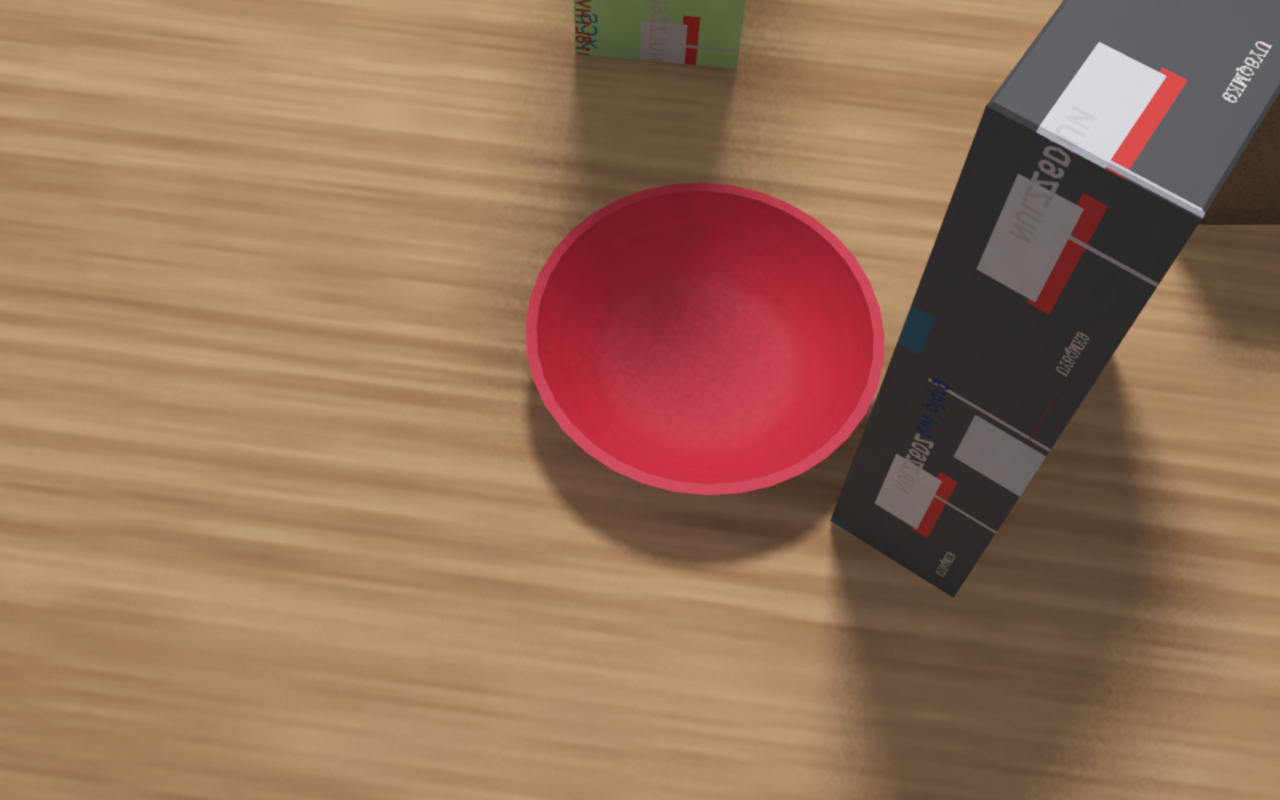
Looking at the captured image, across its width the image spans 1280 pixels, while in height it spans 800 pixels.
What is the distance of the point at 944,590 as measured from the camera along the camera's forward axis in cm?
38.3

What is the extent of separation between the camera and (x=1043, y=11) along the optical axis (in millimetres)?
480

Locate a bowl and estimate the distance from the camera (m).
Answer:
[704, 338], 0.414 m

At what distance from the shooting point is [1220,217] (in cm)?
43.9

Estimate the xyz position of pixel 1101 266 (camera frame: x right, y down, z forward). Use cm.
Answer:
(8.0, -2.3, 24.9)

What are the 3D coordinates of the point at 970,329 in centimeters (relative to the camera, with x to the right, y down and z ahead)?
(6.6, -1.4, 28.6)

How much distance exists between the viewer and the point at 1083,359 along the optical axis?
0.27m

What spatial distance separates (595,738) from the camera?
0.36 meters

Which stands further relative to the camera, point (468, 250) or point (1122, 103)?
point (468, 250)

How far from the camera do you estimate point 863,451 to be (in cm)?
35.1

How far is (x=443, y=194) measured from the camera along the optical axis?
1.443ft

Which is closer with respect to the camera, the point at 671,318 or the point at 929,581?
the point at 929,581

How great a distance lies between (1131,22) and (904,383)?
3.84 inches

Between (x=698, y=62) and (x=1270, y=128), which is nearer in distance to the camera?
(x=1270, y=128)

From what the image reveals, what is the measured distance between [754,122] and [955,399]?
0.570 feet

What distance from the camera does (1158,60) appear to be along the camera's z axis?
24.0cm

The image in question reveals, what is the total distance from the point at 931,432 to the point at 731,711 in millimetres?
95

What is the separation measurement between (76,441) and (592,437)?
144mm
